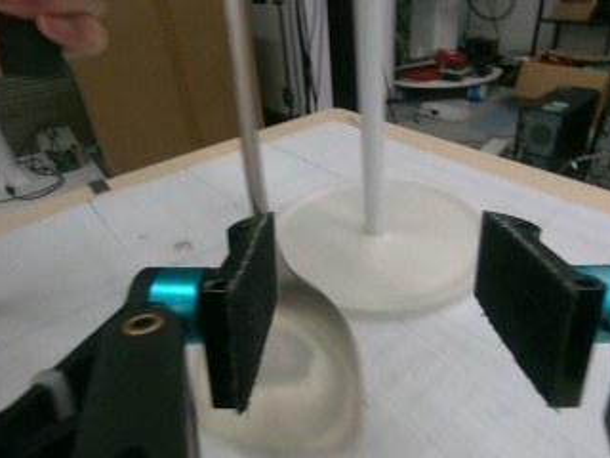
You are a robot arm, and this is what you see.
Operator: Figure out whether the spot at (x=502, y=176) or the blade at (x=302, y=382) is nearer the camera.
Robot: the blade at (x=302, y=382)
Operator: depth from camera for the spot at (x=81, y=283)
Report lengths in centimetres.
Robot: 38 cm
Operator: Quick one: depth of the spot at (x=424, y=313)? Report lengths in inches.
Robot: 12 in
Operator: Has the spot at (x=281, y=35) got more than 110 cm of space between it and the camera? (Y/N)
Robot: Y
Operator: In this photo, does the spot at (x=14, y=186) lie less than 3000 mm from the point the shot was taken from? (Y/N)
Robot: Y
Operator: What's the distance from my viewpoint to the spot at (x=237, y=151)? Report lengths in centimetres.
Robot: 61 cm
